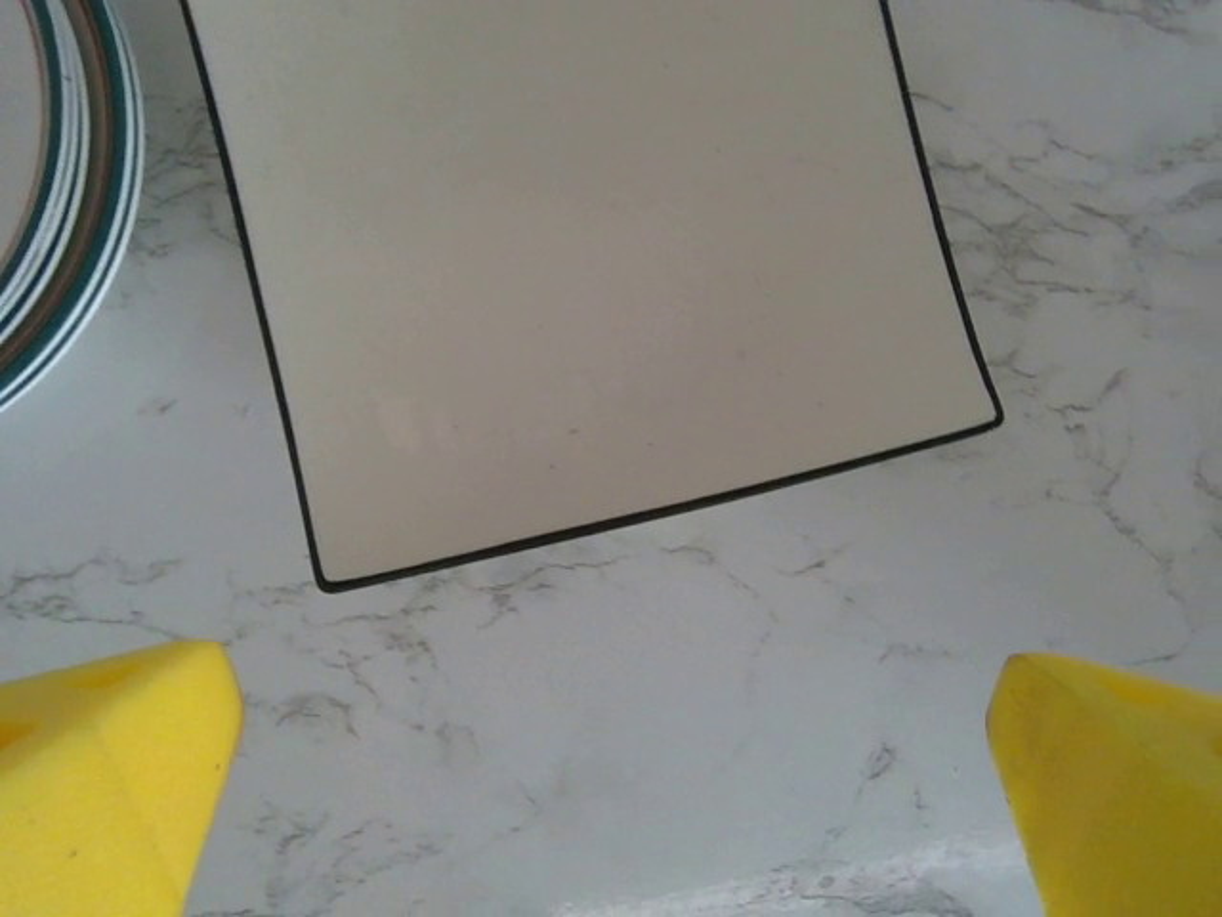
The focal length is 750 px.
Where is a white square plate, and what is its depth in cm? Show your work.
Pixel: (594, 270)
Endpoints: (255, 298), (919, 143)
Apparent size = √((919 − 255)² + (298 − 143)²) = 682 px
Real size ≈ 22.9 cm
Depth = focal length × real size ÷ apparent size = 750 × 22.9 ÷ 682 = 25.2 cm
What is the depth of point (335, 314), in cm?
24.3
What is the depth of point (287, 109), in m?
0.24
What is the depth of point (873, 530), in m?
0.25
